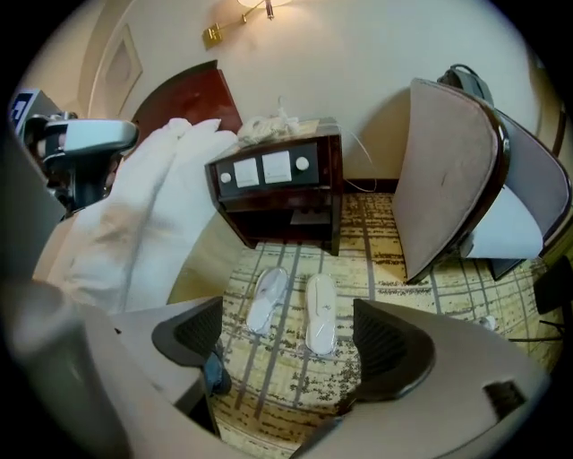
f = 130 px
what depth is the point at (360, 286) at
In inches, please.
19.9 in

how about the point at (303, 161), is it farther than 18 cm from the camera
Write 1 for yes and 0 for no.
1

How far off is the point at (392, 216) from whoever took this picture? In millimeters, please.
681 mm

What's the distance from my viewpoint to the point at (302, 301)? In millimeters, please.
530 mm

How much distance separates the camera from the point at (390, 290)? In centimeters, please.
45.6 cm

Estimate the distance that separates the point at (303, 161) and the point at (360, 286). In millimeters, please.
522 mm

